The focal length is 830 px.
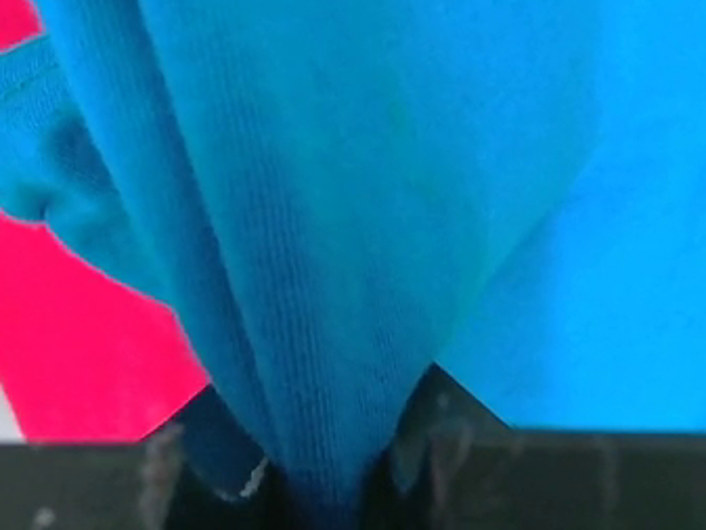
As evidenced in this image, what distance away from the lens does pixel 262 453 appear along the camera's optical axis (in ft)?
0.259

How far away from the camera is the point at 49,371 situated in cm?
30.5

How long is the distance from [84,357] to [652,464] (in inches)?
11.36

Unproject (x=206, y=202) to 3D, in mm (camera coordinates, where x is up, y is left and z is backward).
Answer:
(7, 16, -88)

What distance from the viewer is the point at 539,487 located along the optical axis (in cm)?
3.4

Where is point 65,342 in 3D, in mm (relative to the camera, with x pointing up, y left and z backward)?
(-28, 104, -301)

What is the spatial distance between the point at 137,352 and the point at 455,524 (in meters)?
0.273

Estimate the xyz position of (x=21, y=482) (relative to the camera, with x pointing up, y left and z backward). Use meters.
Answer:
(-0.009, 0.013, -0.034)

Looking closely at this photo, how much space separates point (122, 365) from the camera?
0.977ft

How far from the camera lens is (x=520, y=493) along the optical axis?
3.4 centimetres

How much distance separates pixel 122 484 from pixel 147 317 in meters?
0.266

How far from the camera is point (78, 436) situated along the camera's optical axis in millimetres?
307

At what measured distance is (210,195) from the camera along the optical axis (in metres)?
0.088

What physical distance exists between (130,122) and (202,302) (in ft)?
0.068

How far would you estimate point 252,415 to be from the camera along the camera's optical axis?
0.092 metres

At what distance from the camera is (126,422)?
11.85 inches
